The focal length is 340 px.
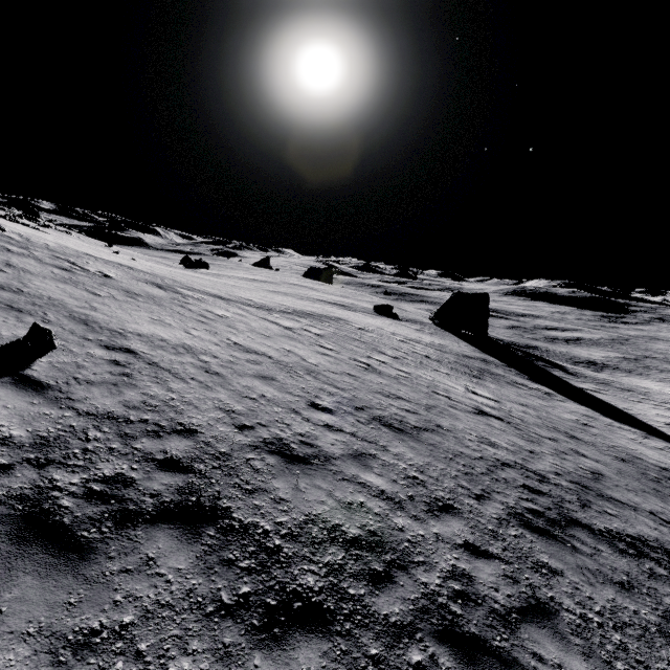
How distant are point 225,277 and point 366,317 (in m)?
25.2

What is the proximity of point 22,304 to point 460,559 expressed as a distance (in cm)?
1318

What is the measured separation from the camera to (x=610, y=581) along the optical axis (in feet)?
22.5

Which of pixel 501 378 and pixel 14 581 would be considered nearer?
pixel 14 581

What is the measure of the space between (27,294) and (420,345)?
2333 cm

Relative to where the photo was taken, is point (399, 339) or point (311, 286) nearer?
point (399, 339)

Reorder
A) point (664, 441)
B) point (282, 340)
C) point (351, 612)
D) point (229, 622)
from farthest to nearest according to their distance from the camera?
point (664, 441)
point (282, 340)
point (351, 612)
point (229, 622)

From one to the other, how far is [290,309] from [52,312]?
54.3 feet

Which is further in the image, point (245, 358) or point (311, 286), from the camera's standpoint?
point (311, 286)

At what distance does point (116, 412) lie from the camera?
6.91m

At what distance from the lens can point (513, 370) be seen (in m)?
30.0

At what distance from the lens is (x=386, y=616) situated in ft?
15.3

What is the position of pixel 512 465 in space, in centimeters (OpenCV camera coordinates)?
(557, 409, 1051)

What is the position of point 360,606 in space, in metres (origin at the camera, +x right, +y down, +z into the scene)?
(0.36, 3.80, 4.68)

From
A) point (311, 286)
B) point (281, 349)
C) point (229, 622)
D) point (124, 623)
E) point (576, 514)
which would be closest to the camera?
point (124, 623)

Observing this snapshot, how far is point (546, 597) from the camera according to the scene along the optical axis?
5.89m

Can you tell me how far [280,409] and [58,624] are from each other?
19.3ft

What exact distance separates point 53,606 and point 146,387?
16.3 feet

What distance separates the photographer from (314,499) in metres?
6.34

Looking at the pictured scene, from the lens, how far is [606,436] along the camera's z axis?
1825 cm

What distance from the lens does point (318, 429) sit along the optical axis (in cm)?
880

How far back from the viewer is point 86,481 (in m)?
5.17

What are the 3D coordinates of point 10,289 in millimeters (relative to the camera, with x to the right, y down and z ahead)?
(-10231, -1438, 10578)
